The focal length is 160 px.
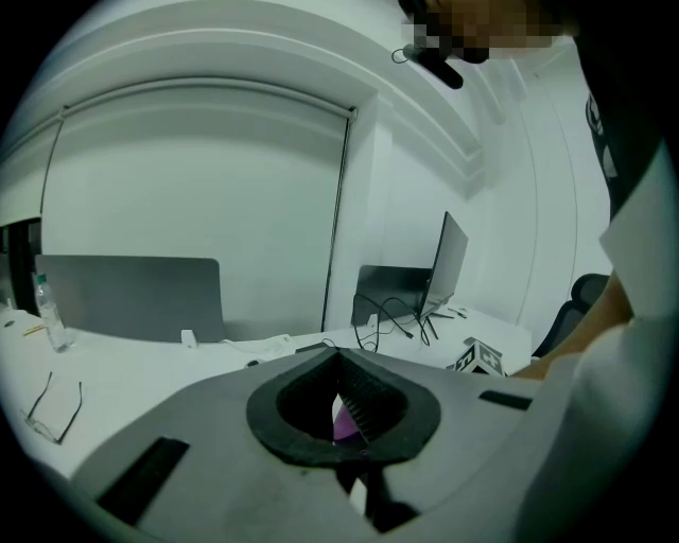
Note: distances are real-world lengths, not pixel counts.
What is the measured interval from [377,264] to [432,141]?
0.849 metres

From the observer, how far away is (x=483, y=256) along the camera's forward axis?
982 millimetres

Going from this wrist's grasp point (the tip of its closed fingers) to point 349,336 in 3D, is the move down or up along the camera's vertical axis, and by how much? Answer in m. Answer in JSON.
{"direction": "down", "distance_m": 0.189}

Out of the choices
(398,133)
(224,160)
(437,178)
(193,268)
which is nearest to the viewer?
(193,268)

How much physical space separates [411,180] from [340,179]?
35.3 centimetres

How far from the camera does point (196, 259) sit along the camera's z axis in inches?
12.36

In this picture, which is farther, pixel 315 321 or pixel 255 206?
pixel 315 321

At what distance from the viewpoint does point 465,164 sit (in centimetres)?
94.5

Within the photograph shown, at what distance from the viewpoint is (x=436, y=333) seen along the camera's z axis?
60.8cm

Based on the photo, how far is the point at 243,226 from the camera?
0.579m

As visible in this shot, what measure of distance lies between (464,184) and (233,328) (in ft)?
5.783

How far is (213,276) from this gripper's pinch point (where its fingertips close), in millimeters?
398

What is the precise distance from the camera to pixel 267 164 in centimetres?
56.2

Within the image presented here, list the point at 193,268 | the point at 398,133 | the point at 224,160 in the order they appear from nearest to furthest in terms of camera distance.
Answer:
the point at 193,268, the point at 224,160, the point at 398,133

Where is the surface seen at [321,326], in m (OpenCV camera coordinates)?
(-0.091, 0.309, 0.849)

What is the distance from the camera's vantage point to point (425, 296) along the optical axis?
1.565 ft

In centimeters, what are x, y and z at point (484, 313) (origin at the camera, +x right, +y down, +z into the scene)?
(111.6, 33.3, 95.1)

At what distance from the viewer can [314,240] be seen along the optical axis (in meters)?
0.730

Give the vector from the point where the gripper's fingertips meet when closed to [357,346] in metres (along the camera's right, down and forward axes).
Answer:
(0.053, 0.198, 0.385)

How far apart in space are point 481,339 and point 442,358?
310 mm

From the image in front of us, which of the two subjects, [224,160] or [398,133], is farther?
[398,133]

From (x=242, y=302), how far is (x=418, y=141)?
119.6cm

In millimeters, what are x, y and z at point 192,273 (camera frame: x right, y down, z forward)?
(-360, 8, 314)

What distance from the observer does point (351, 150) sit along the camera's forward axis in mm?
665

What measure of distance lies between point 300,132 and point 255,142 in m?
0.211

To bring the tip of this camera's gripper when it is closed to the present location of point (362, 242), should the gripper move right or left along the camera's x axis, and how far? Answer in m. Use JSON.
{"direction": "right", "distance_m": 0.083}
